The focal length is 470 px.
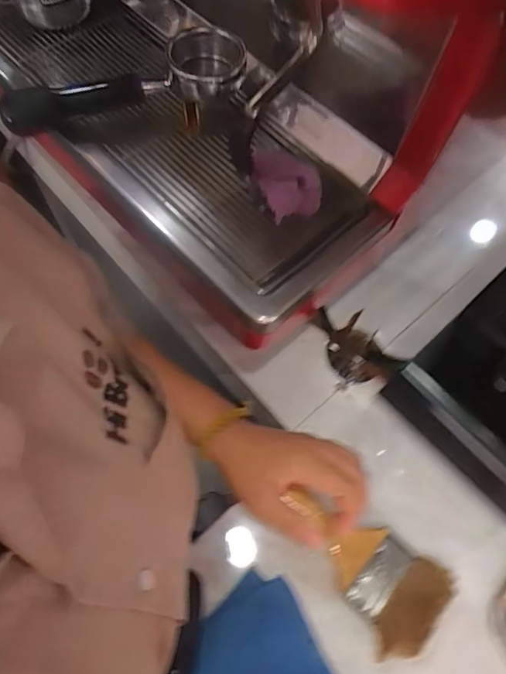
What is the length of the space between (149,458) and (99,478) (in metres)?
0.045

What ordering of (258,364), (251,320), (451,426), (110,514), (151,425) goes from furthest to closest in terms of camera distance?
(258,364), (451,426), (251,320), (151,425), (110,514)

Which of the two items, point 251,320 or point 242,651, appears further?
point 242,651

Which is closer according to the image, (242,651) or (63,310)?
(63,310)

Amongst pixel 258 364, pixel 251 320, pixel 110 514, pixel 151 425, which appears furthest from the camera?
pixel 258 364

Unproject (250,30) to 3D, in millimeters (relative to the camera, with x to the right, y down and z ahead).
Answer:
(-3, -382, 574)

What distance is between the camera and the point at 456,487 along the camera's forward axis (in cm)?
48.6

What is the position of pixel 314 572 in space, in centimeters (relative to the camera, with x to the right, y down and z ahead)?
(5.7, 21.7, 44.2)

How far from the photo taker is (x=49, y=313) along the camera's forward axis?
26.4cm

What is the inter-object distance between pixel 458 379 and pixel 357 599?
0.248 m

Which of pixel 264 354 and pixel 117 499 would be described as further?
pixel 264 354

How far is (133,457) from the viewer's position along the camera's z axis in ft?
0.969

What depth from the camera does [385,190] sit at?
43.9cm

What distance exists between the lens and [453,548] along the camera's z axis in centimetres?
45.7

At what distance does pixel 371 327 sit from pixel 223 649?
0.366 metres

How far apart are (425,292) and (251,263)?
29.1 centimetres

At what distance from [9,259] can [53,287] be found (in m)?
0.031

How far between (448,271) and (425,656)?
40.7 cm

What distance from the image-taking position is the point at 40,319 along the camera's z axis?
0.257m

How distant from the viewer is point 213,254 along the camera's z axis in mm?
401

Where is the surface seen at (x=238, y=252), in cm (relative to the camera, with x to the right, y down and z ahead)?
(-1.2, -7.3, 40.2)

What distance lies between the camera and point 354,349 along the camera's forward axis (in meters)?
0.546

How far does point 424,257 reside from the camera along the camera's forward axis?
597 millimetres
